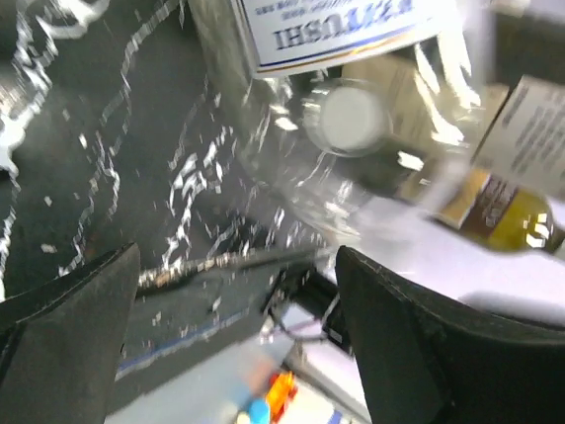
How far must the end effector move forward until its tips are level with the label at pixel [522, 149]? Tell me briefly.
=> Roughly 48mm.
how far left-right is the label at pixel [522, 149] relative to the hand
Tell me briefly.
=> 127mm to the right, roughly.
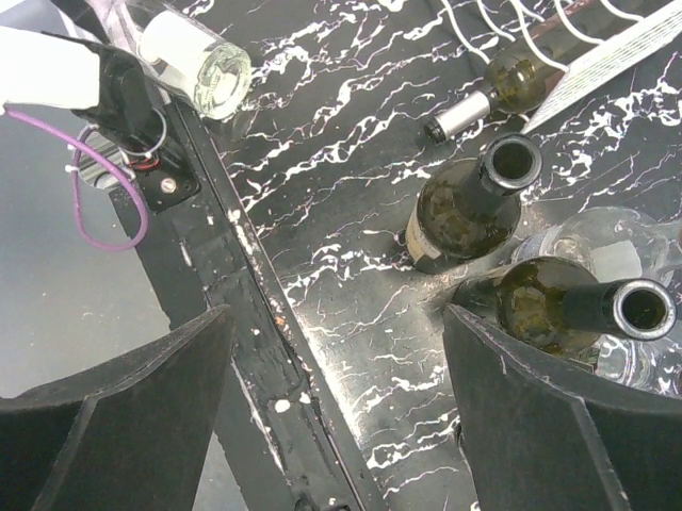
How far must the end effector move forward until its tips are level with the wine bottle at pixel [548, 302]? Tell me briefly.
=> Roughly 69mm.
how far left-right is the dark bottle at pixel [467, 212] relative to the hand
Tell me briefly.
=> 81mm to the right, roughly.
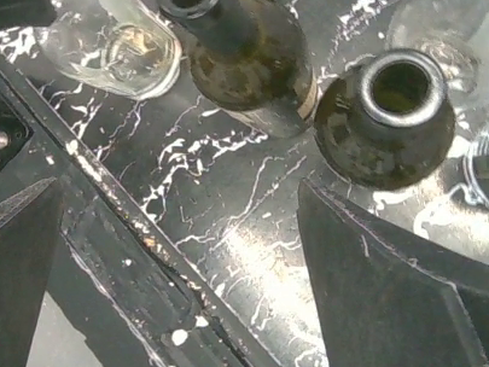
How far must the end effector move forward until its tips are level with the bottle at pixel [250, 58]? Tell me briefly.
=> Roughly 117mm.
how far left-right is the bottle at pixel [250, 58] relative to the hand
Tell me briefly.
=> 39mm to the right, roughly.
